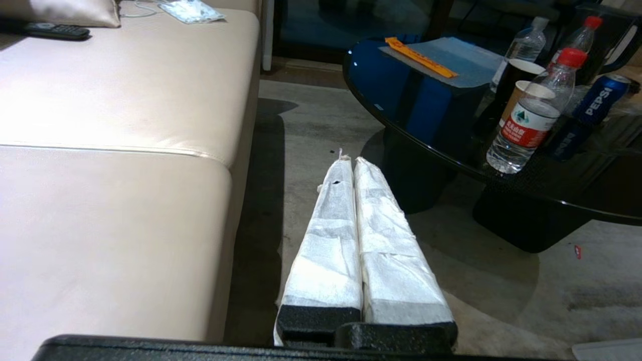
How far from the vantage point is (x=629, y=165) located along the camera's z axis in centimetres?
69.9

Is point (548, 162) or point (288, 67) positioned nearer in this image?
point (548, 162)

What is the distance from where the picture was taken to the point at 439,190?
1082 mm

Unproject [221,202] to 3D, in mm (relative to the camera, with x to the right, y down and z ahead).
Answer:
(-137, 23, 447)

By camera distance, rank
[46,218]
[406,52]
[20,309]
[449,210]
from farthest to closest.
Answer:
[449,210]
[406,52]
[46,218]
[20,309]

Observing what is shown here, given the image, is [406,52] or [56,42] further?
[406,52]

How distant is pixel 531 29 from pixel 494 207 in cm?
53.7

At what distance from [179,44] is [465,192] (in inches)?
42.07

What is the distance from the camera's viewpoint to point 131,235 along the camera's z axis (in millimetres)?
367

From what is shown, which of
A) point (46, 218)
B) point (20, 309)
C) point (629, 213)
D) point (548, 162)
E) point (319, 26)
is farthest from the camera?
point (319, 26)

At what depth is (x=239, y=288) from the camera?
81.5cm

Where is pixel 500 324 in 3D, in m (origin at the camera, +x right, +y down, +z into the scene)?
(0.475, 0.366, 0.853)

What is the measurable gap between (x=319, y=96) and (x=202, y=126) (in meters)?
1.19

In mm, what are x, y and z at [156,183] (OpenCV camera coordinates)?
(-224, -3, 441)

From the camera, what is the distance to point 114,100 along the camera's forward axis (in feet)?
1.88

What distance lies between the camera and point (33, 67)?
24.10 inches

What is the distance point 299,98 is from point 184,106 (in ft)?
3.58

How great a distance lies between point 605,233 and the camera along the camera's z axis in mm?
1205

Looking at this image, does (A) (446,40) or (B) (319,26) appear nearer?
(A) (446,40)

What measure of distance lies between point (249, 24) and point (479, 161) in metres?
0.77

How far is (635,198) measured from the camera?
59.7 cm

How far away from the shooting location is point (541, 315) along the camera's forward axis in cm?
89.2

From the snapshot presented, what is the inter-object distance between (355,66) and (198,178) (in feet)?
1.89
